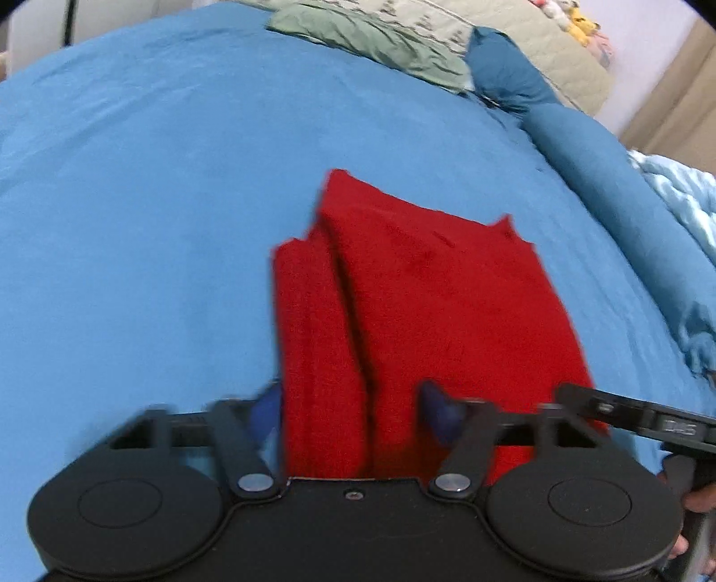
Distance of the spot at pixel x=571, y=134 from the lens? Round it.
0.69 metres

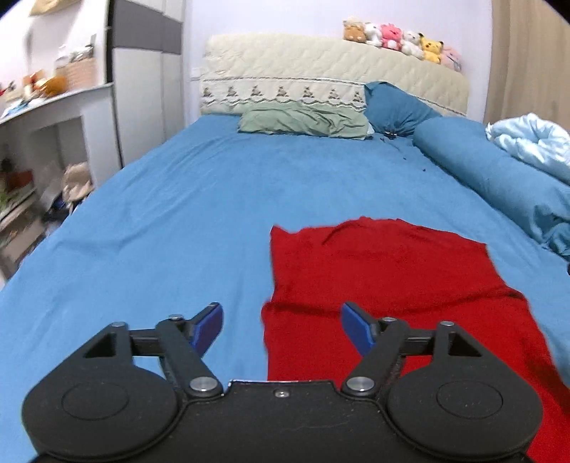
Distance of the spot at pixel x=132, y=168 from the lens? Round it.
0.65 metres

